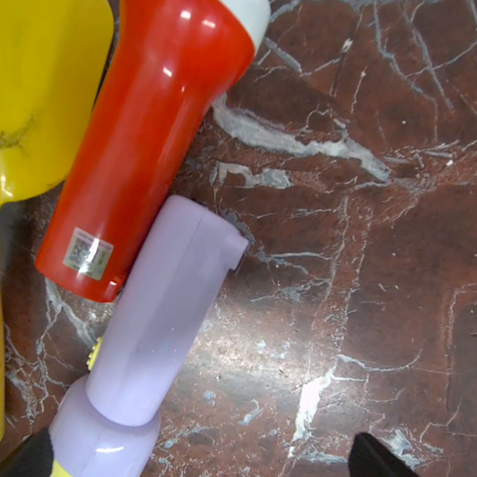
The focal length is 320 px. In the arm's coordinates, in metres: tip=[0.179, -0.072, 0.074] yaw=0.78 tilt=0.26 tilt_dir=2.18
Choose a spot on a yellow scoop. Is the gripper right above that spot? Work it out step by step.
Yellow scoop: pixel (15, 53)
Going straight down, the gripper lands at: (193, 346)
Gap right in the picture ≈ -0.064 m
Gap up in the picture ≈ 0.118 m
Picture right, in the arm's axes = (cos(yaw), sin(yaw)) = (cos(0.78), sin(0.78)) = (0.711, 0.703)
Picture up, in the arm's axes = (-sin(yaw), cos(yaw)) = (-0.703, 0.711)
Move = gap right × picture right + gap up × picture up = -0.064 × (0.711, 0.703) + 0.118 × (-0.703, 0.711) = (-0.128, 0.039) m
New position = tip + move = (0.179, -0.072) + (-0.128, 0.039) = (0.051, -0.033) m
Length of the move = √((-0.128)² + 0.039²) = 0.134 m
Lined up (within 0.02 m)? 0.134 ≥ 0.02, so no
